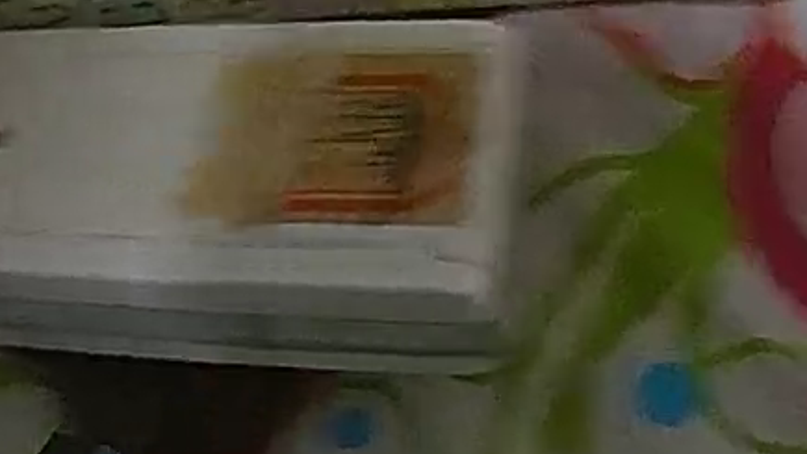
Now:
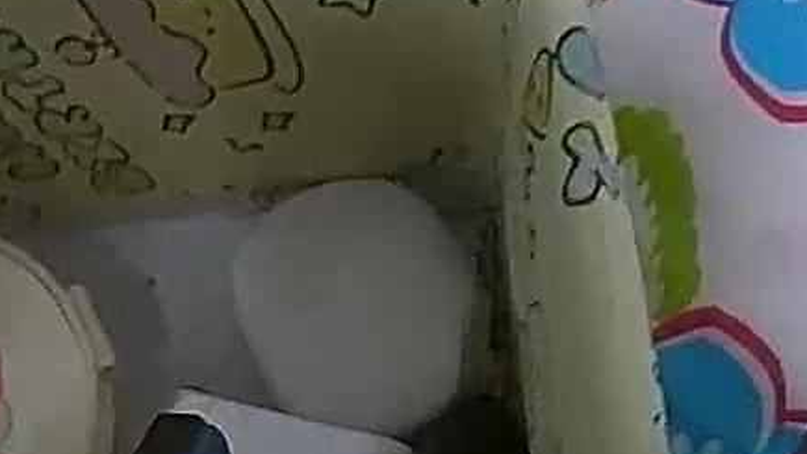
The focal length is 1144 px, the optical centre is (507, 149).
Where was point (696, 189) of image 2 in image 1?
out of view
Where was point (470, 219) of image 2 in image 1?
out of view
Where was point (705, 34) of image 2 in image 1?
out of view
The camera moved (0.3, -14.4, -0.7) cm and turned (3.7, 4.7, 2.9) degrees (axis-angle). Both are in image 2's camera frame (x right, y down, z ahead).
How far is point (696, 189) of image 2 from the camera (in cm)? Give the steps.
Match in image 1: out of view, so can't triangulate
Estimated depth ~ 25.1 cm
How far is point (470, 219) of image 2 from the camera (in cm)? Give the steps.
Match in image 1: out of view, so can't triangulate
Estimated depth ~ 22.9 cm
